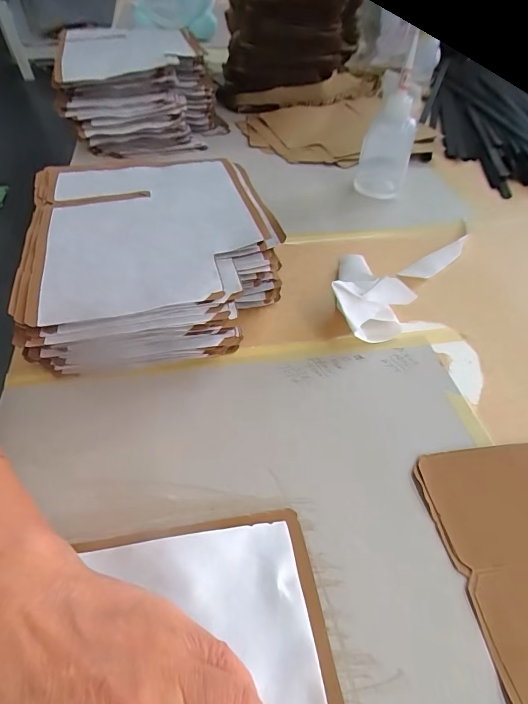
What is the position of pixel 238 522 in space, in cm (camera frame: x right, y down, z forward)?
(-1.6, 10.9, 24.8)

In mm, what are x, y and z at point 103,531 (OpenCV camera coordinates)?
(-102, 114, 244)

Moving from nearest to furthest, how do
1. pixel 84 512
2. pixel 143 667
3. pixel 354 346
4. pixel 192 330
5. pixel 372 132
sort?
pixel 143 667
pixel 84 512
pixel 192 330
pixel 354 346
pixel 372 132

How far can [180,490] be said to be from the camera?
264 millimetres

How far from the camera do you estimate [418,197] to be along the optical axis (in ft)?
1.634

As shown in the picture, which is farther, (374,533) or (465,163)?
(465,163)

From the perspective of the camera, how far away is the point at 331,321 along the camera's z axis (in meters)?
0.375

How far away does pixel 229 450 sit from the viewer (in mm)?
285

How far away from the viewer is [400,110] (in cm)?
46.3

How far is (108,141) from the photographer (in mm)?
553

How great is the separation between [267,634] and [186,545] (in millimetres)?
66

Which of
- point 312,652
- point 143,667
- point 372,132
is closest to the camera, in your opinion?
point 143,667

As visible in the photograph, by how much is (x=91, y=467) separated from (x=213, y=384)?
10.8 cm

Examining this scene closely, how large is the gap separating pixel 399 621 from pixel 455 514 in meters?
0.077

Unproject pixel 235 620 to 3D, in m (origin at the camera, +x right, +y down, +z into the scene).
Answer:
(-0.016, 0.150, 0.216)

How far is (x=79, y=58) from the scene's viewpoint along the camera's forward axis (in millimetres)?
647

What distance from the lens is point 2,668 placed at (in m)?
0.150

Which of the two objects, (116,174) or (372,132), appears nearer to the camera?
(116,174)

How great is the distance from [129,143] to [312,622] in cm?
61.0

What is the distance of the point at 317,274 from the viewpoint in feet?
1.388

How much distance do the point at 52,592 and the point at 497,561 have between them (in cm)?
24.9

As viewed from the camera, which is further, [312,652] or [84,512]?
[84,512]

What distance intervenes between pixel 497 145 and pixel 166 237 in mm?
557
